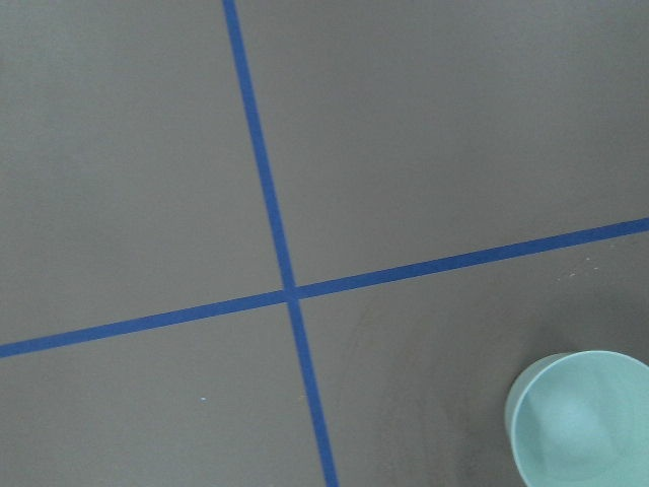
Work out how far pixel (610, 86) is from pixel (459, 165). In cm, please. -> 13.4 centimeters
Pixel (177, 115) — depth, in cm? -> 37.6 centimeters
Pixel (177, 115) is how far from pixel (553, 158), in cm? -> 29.9 centimeters
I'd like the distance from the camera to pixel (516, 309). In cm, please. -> 36.9 centimeters
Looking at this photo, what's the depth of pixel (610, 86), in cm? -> 36.9 centimeters
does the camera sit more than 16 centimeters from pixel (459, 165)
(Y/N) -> Y
